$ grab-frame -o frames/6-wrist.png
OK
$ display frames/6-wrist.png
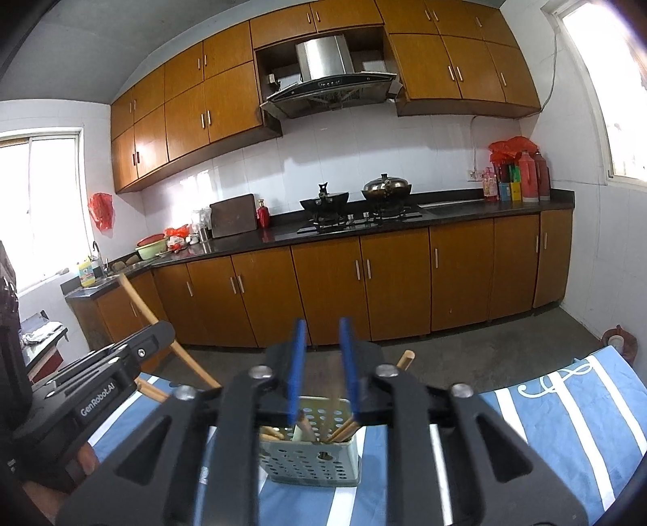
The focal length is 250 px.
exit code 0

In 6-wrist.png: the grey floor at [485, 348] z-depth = 4 ft
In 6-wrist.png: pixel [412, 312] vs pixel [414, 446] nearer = pixel [414, 446]
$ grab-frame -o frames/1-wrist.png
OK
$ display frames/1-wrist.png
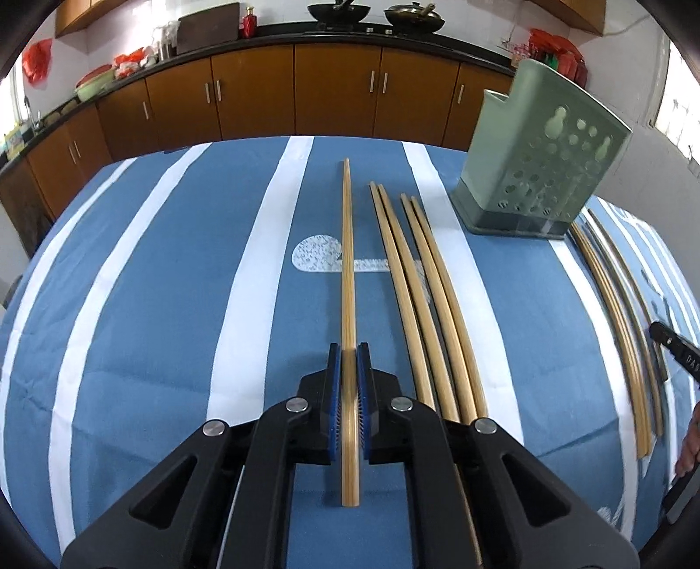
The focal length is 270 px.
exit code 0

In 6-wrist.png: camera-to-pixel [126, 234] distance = 6 ft
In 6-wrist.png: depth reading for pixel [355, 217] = 5 ft
